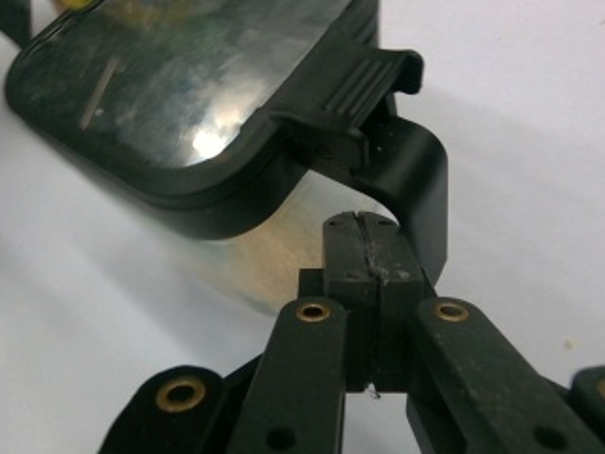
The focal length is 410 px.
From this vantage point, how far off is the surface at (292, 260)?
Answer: 160 millimetres
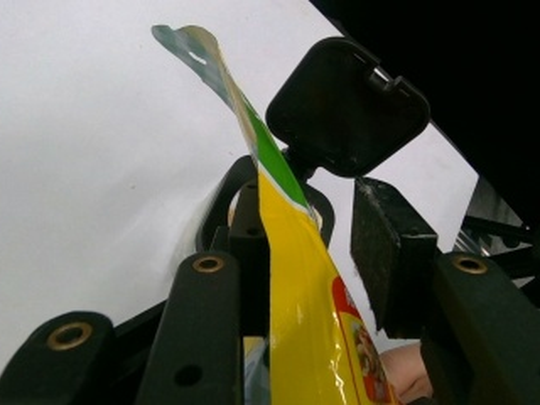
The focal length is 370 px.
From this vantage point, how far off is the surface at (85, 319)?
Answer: 64 millimetres
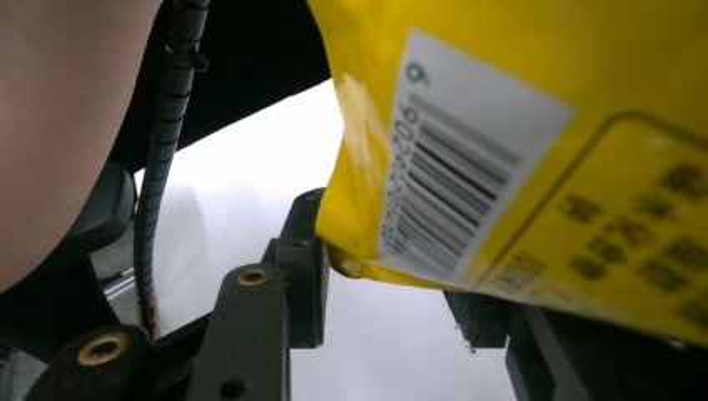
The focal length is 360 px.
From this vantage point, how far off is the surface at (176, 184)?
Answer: 343 millimetres
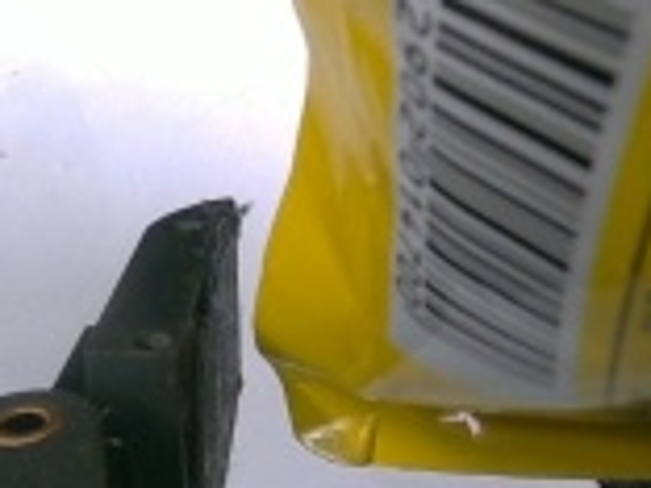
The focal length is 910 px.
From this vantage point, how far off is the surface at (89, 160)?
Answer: 269 millimetres
